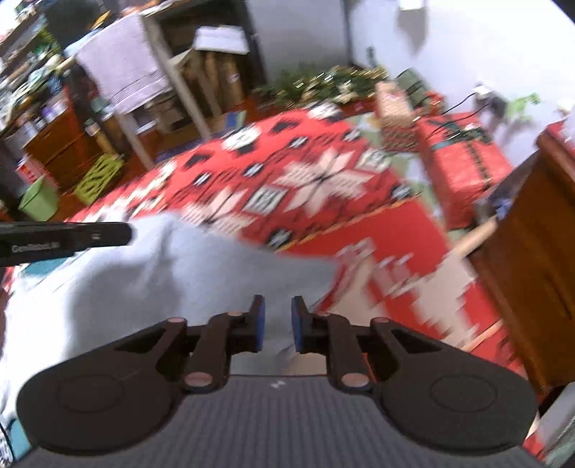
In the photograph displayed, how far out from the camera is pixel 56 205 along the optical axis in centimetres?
135.3

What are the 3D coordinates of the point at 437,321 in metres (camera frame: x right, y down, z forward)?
(0.120, 0.064, 0.166)

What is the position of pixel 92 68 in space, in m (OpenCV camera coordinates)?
(-0.692, -0.632, 0.671)

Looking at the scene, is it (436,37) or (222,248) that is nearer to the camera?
(222,248)

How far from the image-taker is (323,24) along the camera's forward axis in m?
1.067

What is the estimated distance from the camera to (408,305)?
0.180 m

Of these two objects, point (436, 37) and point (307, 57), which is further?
point (307, 57)

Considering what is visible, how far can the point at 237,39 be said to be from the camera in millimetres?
1088

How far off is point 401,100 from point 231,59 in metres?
0.928

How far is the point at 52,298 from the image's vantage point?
25.0 centimetres

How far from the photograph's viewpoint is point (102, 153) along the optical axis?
1.389 m

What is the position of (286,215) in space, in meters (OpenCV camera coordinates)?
(0.010, -0.020, 0.255)

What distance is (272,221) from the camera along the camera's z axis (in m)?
0.254

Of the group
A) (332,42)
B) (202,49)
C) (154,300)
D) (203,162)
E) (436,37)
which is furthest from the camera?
(332,42)

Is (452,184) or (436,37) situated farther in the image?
(436,37)

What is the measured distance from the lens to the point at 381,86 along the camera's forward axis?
0.905 m

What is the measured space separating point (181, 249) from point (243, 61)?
142.4cm

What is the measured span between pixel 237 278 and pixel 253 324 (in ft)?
0.449

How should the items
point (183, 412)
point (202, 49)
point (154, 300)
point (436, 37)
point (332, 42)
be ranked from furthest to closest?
point (332, 42) → point (202, 49) → point (436, 37) → point (154, 300) → point (183, 412)

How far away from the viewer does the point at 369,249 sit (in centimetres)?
21.4

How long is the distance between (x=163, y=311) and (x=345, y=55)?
1.610 metres

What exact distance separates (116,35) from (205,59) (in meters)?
0.606

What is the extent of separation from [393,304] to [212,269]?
0.156m
